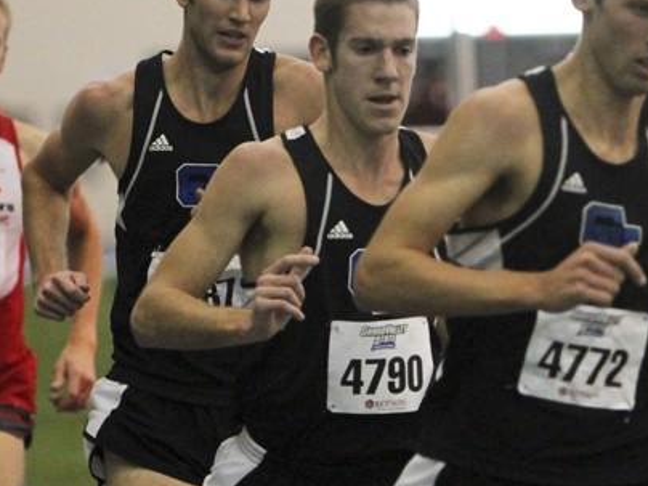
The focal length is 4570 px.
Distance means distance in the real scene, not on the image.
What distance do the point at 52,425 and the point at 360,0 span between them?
16.3 m

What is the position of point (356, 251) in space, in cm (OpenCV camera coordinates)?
(7, 2, 909)

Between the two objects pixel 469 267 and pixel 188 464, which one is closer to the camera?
pixel 469 267

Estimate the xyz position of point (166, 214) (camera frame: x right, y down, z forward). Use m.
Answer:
(-0.38, -0.07, 11.00)

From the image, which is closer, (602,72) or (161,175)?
(602,72)

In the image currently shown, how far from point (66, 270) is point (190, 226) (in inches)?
78.2

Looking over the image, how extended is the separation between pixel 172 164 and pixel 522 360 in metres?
3.19

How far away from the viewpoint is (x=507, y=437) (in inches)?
312

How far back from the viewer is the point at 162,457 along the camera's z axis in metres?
10.7

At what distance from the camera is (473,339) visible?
26.5 ft

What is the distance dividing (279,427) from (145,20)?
29.1 meters

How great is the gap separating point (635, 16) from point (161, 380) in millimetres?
3132

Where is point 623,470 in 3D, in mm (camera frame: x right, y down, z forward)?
(523, 398, 7975)

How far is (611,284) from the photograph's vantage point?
24.1 ft

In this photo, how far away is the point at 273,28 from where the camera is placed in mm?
37974

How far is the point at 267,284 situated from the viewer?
835cm

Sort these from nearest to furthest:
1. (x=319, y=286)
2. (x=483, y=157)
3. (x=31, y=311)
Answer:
1. (x=483, y=157)
2. (x=319, y=286)
3. (x=31, y=311)

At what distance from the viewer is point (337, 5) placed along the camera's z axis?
9.32 meters

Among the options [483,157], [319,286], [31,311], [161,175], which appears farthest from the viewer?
[31,311]

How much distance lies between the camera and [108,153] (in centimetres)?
1133

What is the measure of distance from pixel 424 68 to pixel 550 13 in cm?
271

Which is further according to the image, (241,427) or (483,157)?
(241,427)

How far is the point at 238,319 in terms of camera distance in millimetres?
8792
